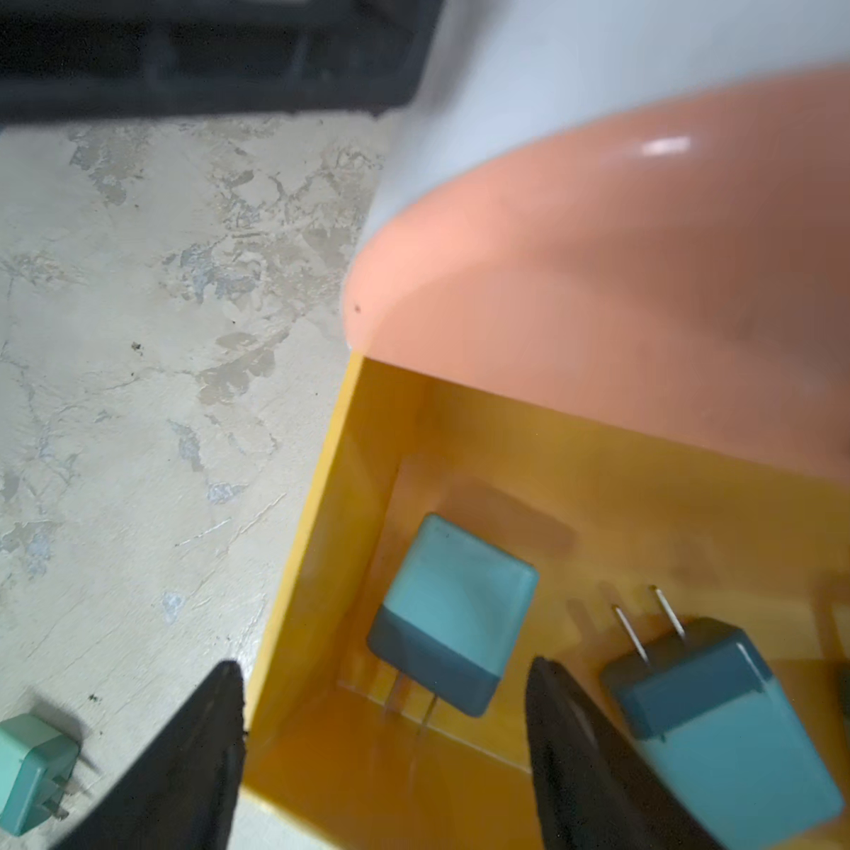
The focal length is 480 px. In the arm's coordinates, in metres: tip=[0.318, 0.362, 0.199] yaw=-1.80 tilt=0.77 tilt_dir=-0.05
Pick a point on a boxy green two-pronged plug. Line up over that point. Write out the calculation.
Boxy green two-pronged plug: pixel (24, 766)
Going straight down, the gripper lands at: (420, 651)
Gap right in the image ≈ -0.238 m
Gap up in the image ≈ -0.078 m
Image right, in the arm's axes = (cos(yaw), sin(yaw)) = (cos(-1.80), sin(-1.80)) = (-0.227, -0.974)
Image up, in the arm's axes = (-sin(yaw), cos(yaw)) = (0.974, -0.227)
Move = gap right × image right + gap up × image up = -0.238 × (-0.227, -0.974) + (-0.078) × (0.974, -0.227) = (-0.022, 0.250) m
New position = tip + move = (0.318, 0.362) + (-0.022, 0.250) = (0.296, 0.612) m
Length of the move = √((-0.022)² + 0.250²) = 0.251 m
Lined up before the move (within 0.02 m)? 0.251 ≥ 0.02, so no
